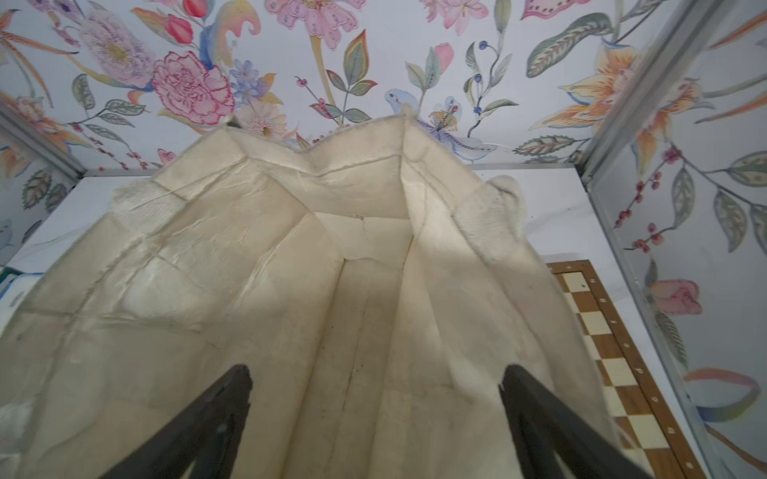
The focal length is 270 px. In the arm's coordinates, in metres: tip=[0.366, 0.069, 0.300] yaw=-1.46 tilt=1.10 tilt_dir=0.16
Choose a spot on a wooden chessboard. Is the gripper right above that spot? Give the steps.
Wooden chessboard: at (661, 451)
Where the gripper would land: (399, 425)
Offset right in the image ~ 0.258 m
Offset up in the image ~ -0.020 m
Image right, in the arm's axes = (cos(yaw), sin(yaw)) = (cos(-1.46), sin(-1.46)) = (0.111, -0.994)
Image up, in the arm's axes = (-sin(yaw), cos(yaw)) = (0.994, 0.111)
Move = offset right * image right + offset up * image up = 0.258 * (0.111, -0.994) + (-0.020) * (0.994, 0.111) = (0.009, -0.259) m
Target = tip + move = (0.366, 0.069) + (0.009, -0.259) = (0.375, -0.190) m
Length of the move = sqrt(0.009**2 + (-0.259)**2) = 0.259 m
Lined up (within 0.02 m)? 0.259 >= 0.02, so no
